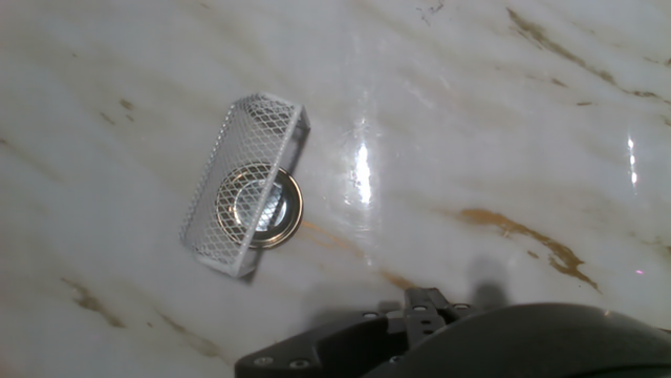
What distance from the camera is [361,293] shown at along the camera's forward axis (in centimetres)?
34.0

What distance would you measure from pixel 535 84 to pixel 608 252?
0.134 metres

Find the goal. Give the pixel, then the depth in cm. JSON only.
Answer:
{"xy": [244, 185], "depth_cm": 34.5}

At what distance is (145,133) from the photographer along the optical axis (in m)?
0.352

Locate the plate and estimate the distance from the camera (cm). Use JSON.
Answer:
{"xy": [278, 216], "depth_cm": 34.3}

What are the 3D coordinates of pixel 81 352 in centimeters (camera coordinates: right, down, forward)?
(-18.4, 11.4, 33.6)

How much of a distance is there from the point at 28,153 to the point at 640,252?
45.2cm

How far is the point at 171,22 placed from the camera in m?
0.361

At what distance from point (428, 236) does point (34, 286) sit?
286 mm

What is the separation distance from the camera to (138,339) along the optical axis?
1.106ft

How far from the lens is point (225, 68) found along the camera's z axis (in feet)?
1.172

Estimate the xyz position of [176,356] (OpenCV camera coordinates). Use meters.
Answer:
(-0.117, 0.117, 0.336)

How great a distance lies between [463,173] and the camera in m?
0.350

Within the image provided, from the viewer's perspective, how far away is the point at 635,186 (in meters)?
0.349

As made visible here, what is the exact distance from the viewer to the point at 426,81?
0.357 meters

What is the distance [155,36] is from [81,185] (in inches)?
4.87
